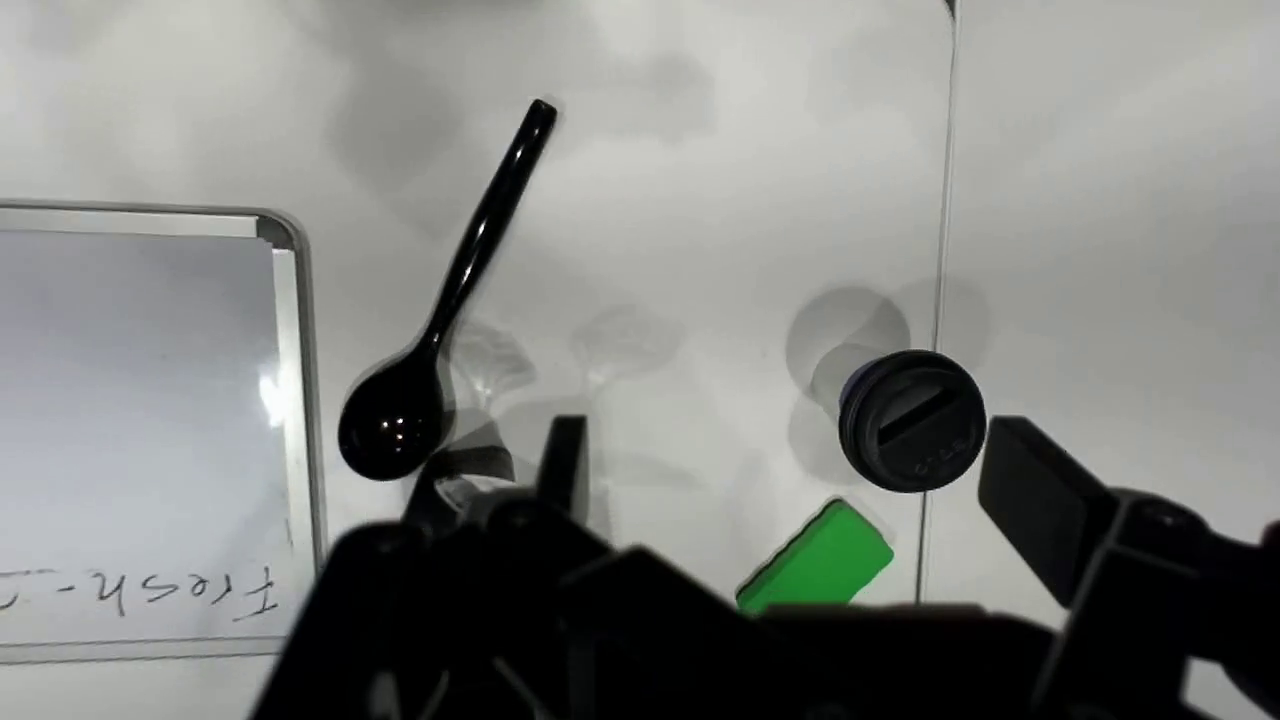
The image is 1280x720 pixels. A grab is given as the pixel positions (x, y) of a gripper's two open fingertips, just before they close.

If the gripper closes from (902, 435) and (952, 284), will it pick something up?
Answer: No

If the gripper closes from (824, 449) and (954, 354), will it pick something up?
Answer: Yes

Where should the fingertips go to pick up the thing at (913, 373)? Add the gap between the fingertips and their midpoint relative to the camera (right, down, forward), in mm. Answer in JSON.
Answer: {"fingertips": [[844, 474], [937, 341]], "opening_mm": 90, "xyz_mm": [137, 26, 411]}

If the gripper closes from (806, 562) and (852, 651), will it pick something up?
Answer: No

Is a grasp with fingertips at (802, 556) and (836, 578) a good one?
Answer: No

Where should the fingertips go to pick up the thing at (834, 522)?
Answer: [[779, 534], [857, 598]]

